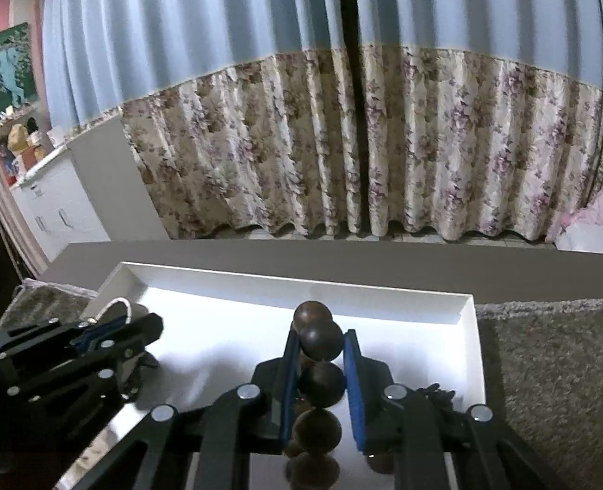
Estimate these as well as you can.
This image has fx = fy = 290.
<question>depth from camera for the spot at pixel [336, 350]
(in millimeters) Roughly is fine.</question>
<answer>Roughly 111 millimeters</answer>
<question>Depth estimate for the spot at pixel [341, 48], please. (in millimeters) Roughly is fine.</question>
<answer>Roughly 942 millimeters</answer>
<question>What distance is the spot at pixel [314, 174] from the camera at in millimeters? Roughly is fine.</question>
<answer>Roughly 1354 millimeters</answer>
